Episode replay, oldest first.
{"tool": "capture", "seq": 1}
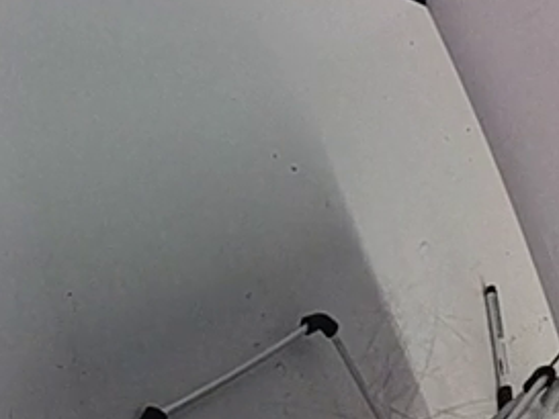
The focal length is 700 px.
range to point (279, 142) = 19.5 inches
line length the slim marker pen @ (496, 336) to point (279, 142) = 11.7 inches
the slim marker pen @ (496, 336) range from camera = 24.9 inches
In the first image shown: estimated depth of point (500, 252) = 28.1 inches
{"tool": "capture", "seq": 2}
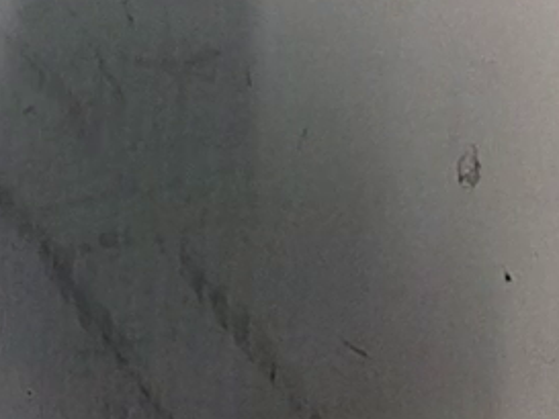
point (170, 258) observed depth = 4.2 inches
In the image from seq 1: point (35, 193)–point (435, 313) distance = 14.0 inches
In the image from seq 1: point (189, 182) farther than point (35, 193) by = 3.3 inches
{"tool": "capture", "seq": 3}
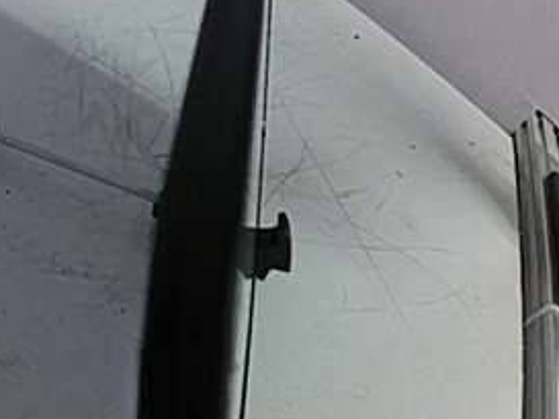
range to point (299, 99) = 19.5 inches
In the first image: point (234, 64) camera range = 19.4 inches
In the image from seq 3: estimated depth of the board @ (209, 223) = 2.5 inches
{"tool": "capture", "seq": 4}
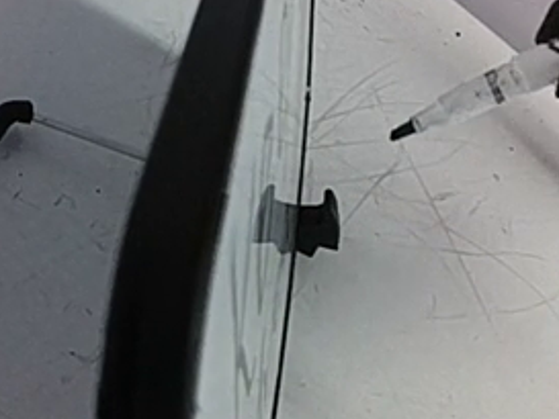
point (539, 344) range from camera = 15.9 inches
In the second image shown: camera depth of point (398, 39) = 4.3 inches
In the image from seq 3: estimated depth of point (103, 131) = 13.9 inches
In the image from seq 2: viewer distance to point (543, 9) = 4.3 inches
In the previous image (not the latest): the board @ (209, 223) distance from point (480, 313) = 17.0 inches
